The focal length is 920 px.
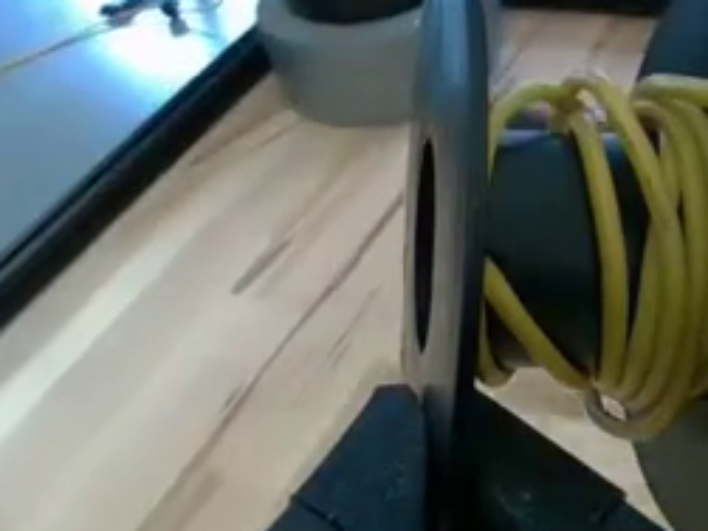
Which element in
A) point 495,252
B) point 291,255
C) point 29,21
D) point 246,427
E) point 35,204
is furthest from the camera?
point 29,21

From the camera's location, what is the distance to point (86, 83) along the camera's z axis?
2.34 metres

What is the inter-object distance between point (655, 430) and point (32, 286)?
0.38 metres

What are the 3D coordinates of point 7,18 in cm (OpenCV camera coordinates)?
(-107.6, -76.4, 278.8)

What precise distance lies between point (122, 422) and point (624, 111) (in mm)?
297

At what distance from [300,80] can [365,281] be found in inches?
5.88

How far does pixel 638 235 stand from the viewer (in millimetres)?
114

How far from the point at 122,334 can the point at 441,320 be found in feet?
1.10

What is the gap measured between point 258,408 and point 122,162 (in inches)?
7.49

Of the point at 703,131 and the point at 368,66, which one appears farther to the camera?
the point at 368,66

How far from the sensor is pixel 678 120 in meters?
0.12

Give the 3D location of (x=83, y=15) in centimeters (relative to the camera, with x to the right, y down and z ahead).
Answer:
(-79.8, -73.4, 265.9)

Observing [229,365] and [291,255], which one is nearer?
[229,365]

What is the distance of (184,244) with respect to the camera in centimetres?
45.2

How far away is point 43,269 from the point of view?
451 millimetres

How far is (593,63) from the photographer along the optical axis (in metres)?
0.50

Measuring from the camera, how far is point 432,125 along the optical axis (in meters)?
0.11

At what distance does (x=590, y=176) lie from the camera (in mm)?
115

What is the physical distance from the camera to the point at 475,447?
85mm

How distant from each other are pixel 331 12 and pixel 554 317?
1.282ft

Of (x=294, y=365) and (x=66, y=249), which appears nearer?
(x=294, y=365)

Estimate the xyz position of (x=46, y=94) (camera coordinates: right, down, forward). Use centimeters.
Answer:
(-79.8, -44.2, 233.8)

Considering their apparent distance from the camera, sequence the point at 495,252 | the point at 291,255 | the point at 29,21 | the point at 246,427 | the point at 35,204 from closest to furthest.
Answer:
the point at 495,252
the point at 246,427
the point at 291,255
the point at 35,204
the point at 29,21
